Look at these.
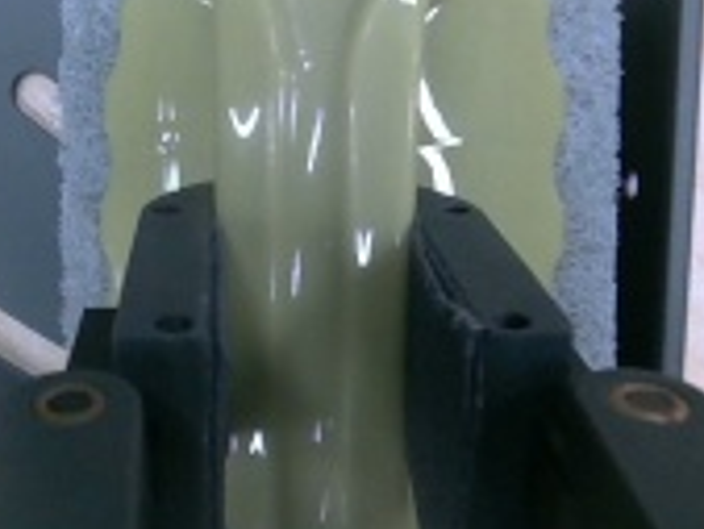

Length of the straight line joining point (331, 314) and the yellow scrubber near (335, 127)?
1.9cm
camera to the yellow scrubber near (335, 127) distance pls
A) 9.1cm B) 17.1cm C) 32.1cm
A
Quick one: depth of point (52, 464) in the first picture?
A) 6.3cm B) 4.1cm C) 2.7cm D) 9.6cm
A
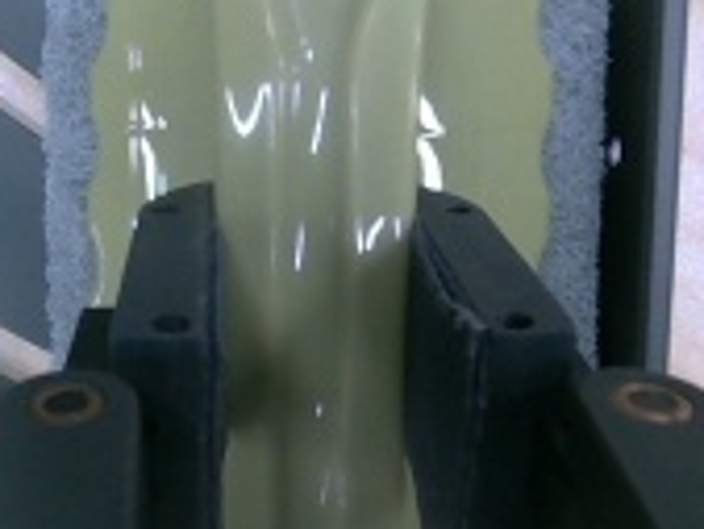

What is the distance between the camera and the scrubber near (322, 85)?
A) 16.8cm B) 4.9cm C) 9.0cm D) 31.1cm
C
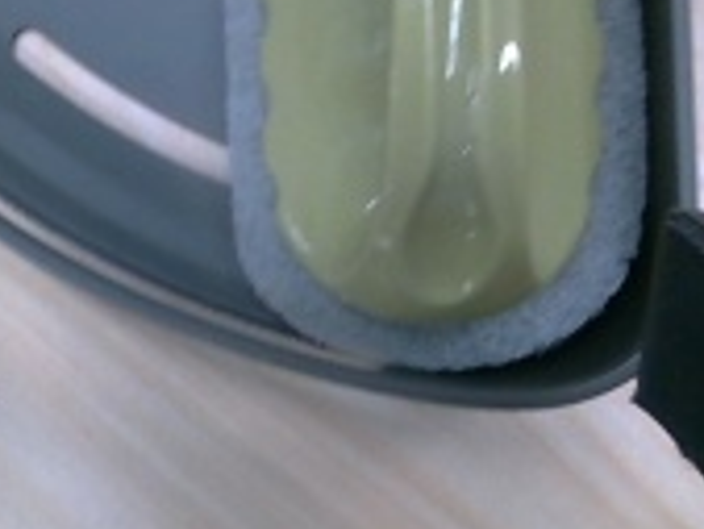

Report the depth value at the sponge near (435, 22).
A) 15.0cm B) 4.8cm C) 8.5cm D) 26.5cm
A
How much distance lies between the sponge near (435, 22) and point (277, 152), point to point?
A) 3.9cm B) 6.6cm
A
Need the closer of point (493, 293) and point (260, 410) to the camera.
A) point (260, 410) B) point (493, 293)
B
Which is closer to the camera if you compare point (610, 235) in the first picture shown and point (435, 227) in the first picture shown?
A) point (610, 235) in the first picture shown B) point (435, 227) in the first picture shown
B
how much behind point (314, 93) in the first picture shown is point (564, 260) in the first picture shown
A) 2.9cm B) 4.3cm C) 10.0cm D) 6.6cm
A
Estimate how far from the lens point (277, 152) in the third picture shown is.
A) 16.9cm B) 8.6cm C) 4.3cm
A
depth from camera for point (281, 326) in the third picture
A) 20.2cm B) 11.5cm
A
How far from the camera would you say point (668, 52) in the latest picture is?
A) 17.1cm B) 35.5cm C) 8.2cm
A
